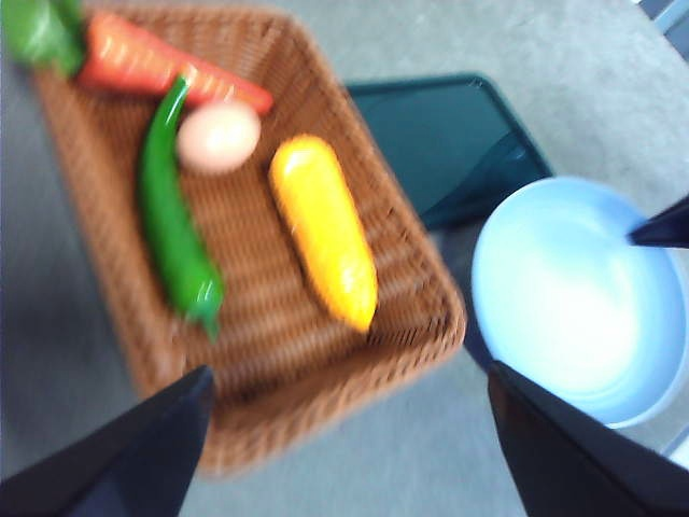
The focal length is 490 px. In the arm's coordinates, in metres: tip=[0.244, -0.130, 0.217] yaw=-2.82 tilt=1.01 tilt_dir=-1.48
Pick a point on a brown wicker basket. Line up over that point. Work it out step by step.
Brown wicker basket: pixel (269, 377)
Where the gripper would land: (236, 501)
Offset right in the picture ≈ 0.009 m
Offset up in the picture ≈ 0.067 m
Picture right, in the arm's axes = (cos(yaw), sin(yaw)) = (cos(-2.82), sin(-2.82)) = (-0.949, -0.316)
Picture up, in the arm's axes = (-sin(yaw), cos(yaw)) = (0.316, -0.949)
Move = offset right × picture right + offset up × picture up = 0.009 × (-0.949, -0.316) + 0.067 × (0.316, -0.949) = (0.013, -0.066) m
Goal = tip + move = (0.244, -0.130) + (0.013, -0.066) = (0.257, -0.196) m
Distance to move = √(0.013² + (-0.066)²) = 0.067 m
Already lined up (within 0.02 m)? 0.067 ≥ 0.02, so no
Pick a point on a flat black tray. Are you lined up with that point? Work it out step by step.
Flat black tray: pixel (441, 141)
Where the gripper would land: (236, 501)
Offset right in the picture ≈ 0.157 m
Offset up in the picture ≈ 0.331 m
Picture right, in the arm's axes = (cos(yaw), sin(yaw)) = (cos(-2.82), sin(-2.82)) = (-0.949, -0.316)
Picture up, in the arm's axes = (-sin(yaw), cos(yaw)) = (0.316, -0.949)
Move = offset right × picture right + offset up × picture up = 0.157 × (-0.949, -0.316) + 0.331 × (0.316, -0.949) = (-0.044, -0.364) m
Goal = tip + move = (0.244, -0.130) + (-0.044, -0.364) = (0.200, -0.494) m
Distance to move = √((-0.044)² + (-0.364)²) = 0.367 m
Lined up (within 0.02 m)? 0.367 ≥ 0.02, so no
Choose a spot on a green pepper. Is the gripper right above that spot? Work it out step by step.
Green pepper: pixel (173, 226)
Where the gripper would land: (236, 501)
Offset right in the picture ≈ -0.065 m
Offset up in the picture ≈ 0.135 m
Picture right, in the arm's axes = (cos(yaw), sin(yaw)) = (cos(-2.82), sin(-2.82)) = (-0.949, -0.316)
Picture up, in the arm's axes = (-sin(yaw), cos(yaw)) = (0.316, -0.949)
Move = offset right × picture right + offset up × picture up = -0.065 × (-0.949, -0.316) + 0.135 × (0.316, -0.949) = (0.104, -0.108) m
Goal = tip + move = (0.244, -0.130) + (0.104, -0.108) = (0.348, -0.238) m
Distance to move = √(0.104² + (-0.108)²) = 0.150 m
Lined up (within 0.02 m)? 0.150 ≥ 0.02, so no
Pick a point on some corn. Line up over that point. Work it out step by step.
Corn: pixel (322, 249)
Where the gripper would land: (236, 501)
Offset right in the picture ≈ 0.027 m
Offset up in the picture ≈ 0.140 m
Picture right, in the arm's axes = (cos(yaw), sin(yaw)) = (cos(-2.82), sin(-2.82)) = (-0.949, -0.316)
Picture up, in the arm's axes = (-sin(yaw), cos(yaw)) = (0.316, -0.949)
Move = offset right × picture right + offset up × picture up = 0.027 × (-0.949, -0.316) + 0.140 × (0.316, -0.949) = (0.019, -0.141) m
Goal = tip + move = (0.244, -0.130) + (0.019, -0.141) = (0.263, -0.271) m
Distance to move = √(0.019² + (-0.141)²) = 0.142 m
Already lined up (within 0.02 m)? 0.142 ≥ 0.02, so no
